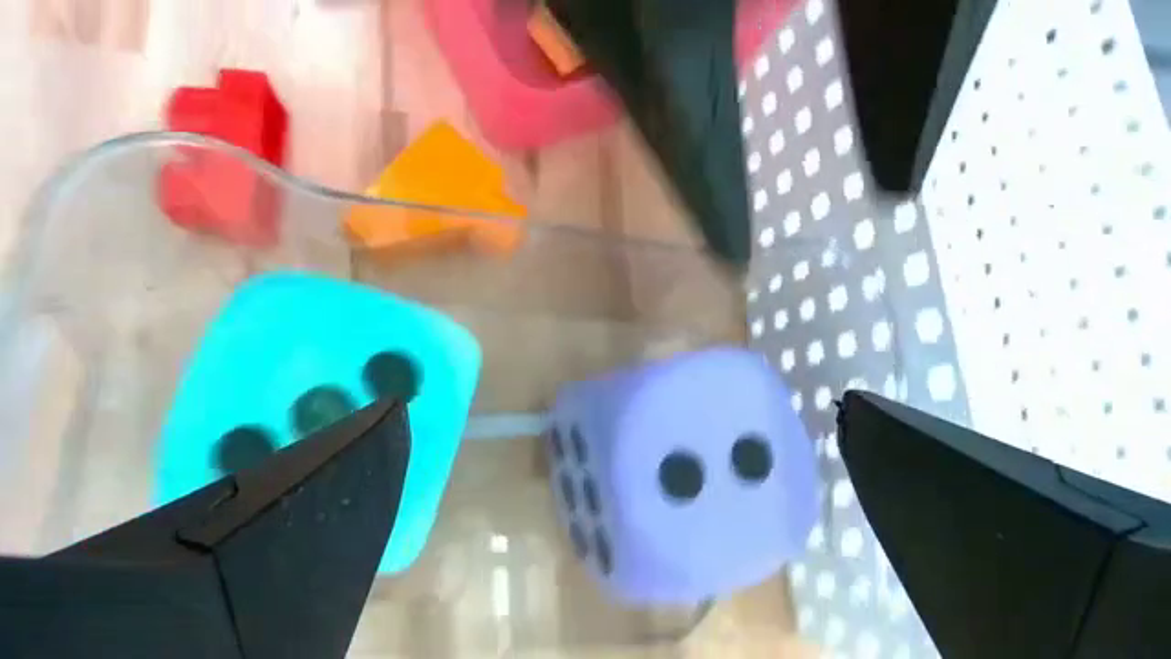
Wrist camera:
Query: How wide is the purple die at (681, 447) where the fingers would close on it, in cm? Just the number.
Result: 9.7
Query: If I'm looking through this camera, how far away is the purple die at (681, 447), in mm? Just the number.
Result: 200
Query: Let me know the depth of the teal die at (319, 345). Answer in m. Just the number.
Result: 0.174
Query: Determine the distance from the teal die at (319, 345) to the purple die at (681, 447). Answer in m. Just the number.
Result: 0.119
